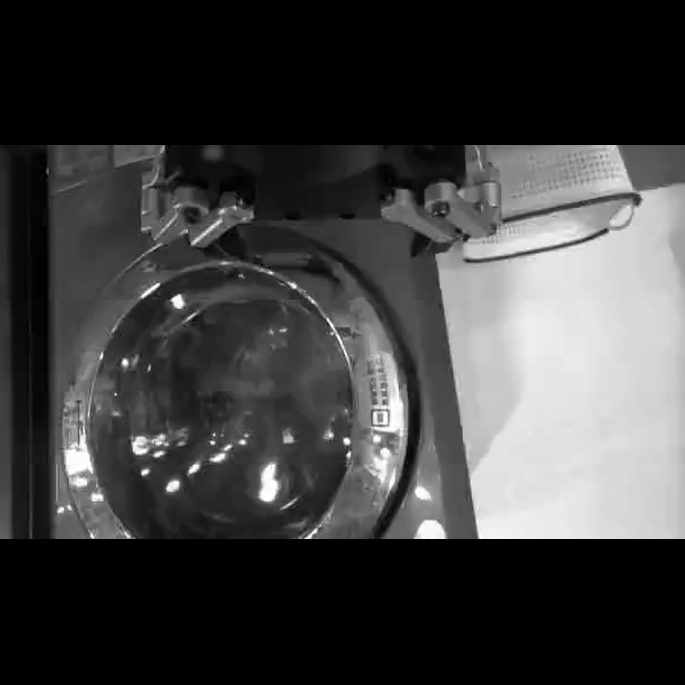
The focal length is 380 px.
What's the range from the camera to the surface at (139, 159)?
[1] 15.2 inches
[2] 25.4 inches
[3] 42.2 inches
[2]
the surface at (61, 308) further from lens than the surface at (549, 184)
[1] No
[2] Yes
[1]
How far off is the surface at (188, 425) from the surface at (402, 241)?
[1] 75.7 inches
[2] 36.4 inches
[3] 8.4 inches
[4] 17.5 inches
[4]
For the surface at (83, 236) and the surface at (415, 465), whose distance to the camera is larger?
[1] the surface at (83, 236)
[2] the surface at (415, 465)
[1]
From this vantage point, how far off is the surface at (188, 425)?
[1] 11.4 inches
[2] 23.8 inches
[2]
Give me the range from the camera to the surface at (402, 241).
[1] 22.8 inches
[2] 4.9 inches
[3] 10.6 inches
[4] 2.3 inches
[1]
